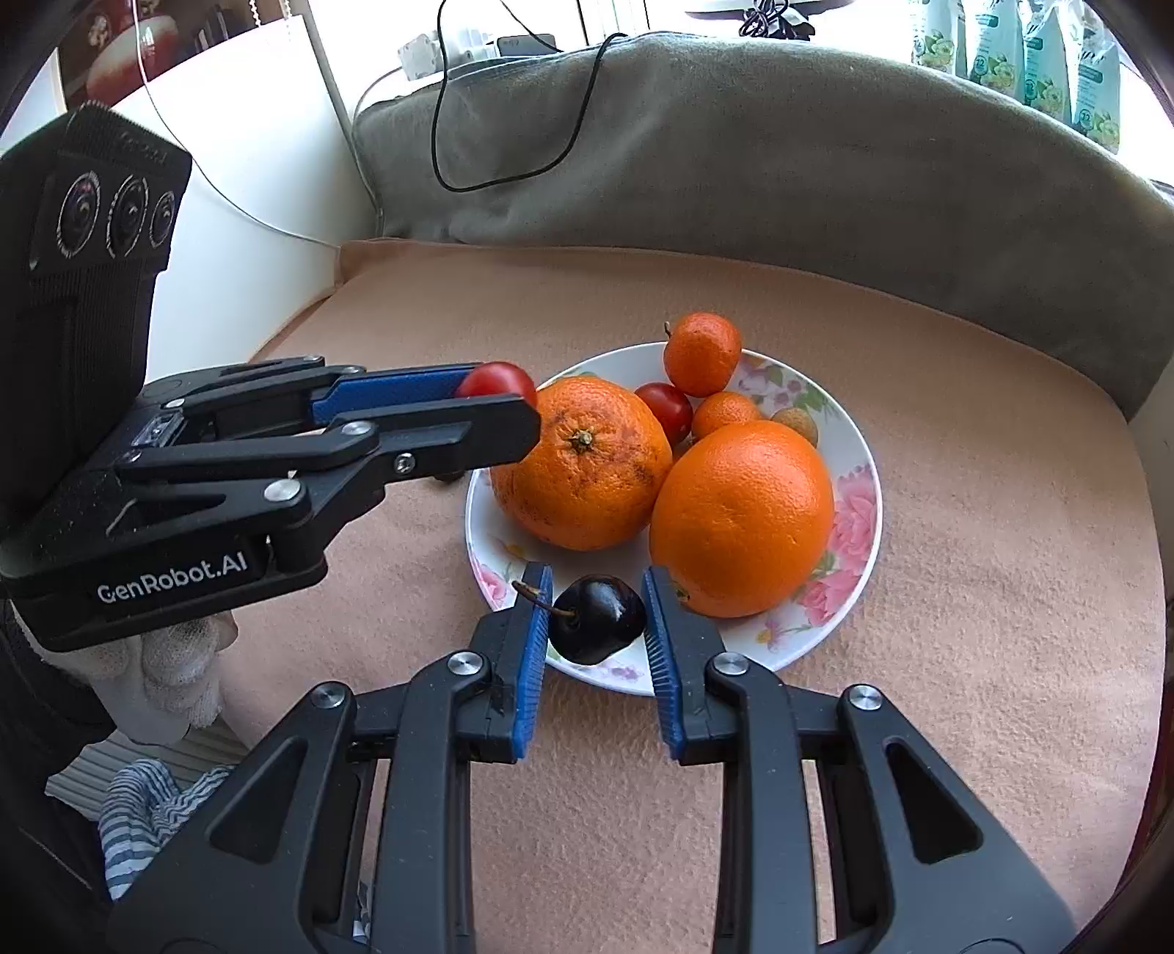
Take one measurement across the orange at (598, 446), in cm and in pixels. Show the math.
Physical size ≈ 6.8 cm
Edge pixels: (543, 541), (631, 391)
Size in the image = √((631 − 543)² + (541 − 391)²) = 174 px
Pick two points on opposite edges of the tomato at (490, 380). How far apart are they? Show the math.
Physical size ≈ 2.1 cm
Edge pixels: (465, 377), (535, 386)
Size in the image = √((535 − 465)² + (386 − 377)²) = 71 px
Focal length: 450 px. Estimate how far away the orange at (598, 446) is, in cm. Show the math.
Depth = focal length × physical size / size in the image = 450 × 6.8 / 174 = 17.6 cm
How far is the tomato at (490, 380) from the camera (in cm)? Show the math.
Depth = focal length × physical size / size in the image = 450 × 2.1 / 71 = 13.3 cm
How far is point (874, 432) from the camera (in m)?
0.210
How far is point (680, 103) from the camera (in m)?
0.221
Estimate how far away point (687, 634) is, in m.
0.089
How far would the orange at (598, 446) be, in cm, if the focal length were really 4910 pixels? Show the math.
Depth = focal length × physical size / size in the image = 4910 × 6.8 / 174 = 191.9 cm
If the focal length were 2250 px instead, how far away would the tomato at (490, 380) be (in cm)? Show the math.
Depth = focal length × physical size / size in the image = 2250 × 2.1 / 71 = 66.5 cm
